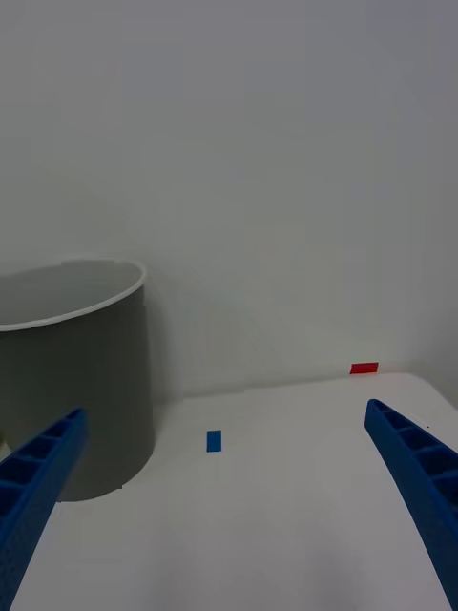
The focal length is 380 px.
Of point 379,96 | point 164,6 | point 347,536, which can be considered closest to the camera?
point 347,536

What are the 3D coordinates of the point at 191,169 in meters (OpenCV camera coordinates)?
(-0.041, -0.169, 0.456)

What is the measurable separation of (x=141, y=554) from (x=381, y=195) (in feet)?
1.619

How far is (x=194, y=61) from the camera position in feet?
1.345

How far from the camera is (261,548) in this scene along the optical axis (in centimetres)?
34.8

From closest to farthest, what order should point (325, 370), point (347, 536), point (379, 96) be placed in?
point (347, 536), point (379, 96), point (325, 370)

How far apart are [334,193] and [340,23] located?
182mm

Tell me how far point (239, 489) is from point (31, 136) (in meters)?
0.464

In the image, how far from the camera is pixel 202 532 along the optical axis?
1.209 ft

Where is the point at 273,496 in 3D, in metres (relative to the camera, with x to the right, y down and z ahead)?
(0.052, 0.202, 0.400)

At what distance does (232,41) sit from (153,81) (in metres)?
0.097

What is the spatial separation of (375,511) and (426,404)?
20.8 centimetres

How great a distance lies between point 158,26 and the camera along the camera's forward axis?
1.294 feet

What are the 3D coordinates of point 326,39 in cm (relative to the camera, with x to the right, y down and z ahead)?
(11.3, -29.8, 41.1)

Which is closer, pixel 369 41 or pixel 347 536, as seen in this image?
pixel 347 536

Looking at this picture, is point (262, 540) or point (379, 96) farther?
point (379, 96)

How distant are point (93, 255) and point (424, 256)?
457mm

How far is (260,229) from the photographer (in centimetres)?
49.3

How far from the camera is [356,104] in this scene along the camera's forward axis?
17.35 inches

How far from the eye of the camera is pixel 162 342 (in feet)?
1.809

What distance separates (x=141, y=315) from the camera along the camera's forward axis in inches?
15.85

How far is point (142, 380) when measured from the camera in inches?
16.77
